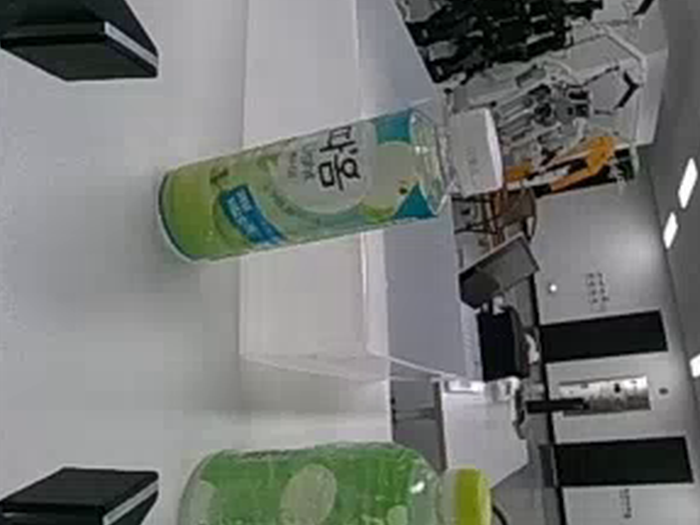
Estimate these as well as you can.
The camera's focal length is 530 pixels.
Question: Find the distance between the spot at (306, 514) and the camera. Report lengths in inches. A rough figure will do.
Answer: 10 inches

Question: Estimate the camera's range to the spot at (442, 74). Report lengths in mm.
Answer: 3292 millimetres

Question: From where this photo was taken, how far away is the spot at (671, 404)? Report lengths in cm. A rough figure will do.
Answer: 652 centimetres

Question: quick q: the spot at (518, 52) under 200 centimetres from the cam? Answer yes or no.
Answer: No

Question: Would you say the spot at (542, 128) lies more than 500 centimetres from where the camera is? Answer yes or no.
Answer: No

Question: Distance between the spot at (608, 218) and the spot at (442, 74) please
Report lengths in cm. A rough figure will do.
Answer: 459 centimetres

